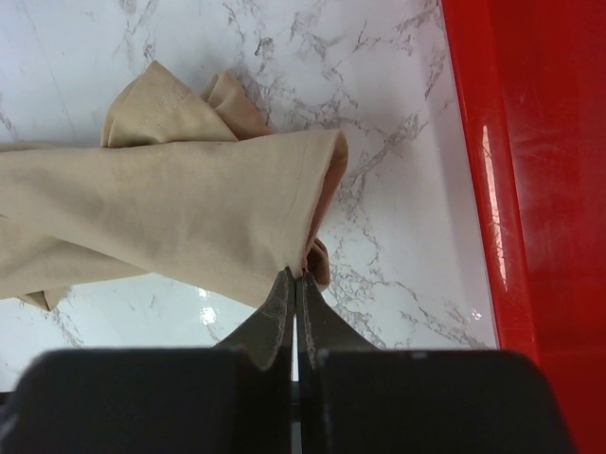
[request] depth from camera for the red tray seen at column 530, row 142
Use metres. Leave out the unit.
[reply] 0.188
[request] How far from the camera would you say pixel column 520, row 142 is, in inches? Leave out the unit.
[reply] 7.5
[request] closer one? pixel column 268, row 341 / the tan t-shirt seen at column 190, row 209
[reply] pixel column 268, row 341
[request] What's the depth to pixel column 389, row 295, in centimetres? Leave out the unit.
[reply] 23.8
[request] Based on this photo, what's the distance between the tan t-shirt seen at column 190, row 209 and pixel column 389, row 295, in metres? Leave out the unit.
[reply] 0.134
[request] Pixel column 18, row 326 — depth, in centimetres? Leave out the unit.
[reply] 35.5
